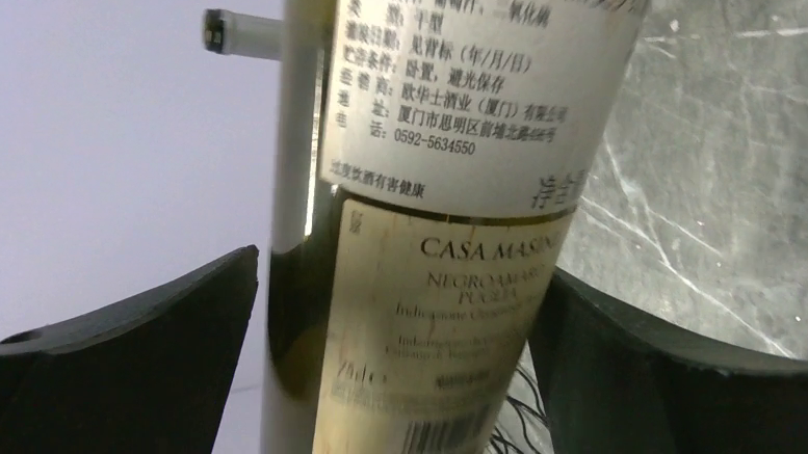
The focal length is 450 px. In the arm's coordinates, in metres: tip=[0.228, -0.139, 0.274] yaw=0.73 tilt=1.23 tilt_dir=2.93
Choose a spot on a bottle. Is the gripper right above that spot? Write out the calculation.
Bottle: pixel (454, 56)
Where the gripper would land: (751, 234)
Gap right in the image ~ 0.070 m, ignoring height (the point only appears left of the landing spot because of the viewpoint)
Gap up in the image ~ 0.044 m
Image right, in the arm's axes = (cos(yaw), sin(yaw)) = (cos(0.73), sin(0.73)) = (0.745, 0.667)
Image up, in the arm's axes = (-sin(yaw), cos(yaw)) = (-0.667, 0.745)
Move = gap right * image right + gap up * image up = 0.070 * (0.745, 0.667) + 0.044 * (-0.667, 0.745) = (0.023, 0.079) m
Goal = tip + move = (0.228, -0.139) + (0.023, 0.079) = (0.251, -0.060) m
Length of the move = sqrt(0.023**2 + 0.079**2) = 0.082 m
Lined up (within 0.02 m)? 0.082 >= 0.02, so no
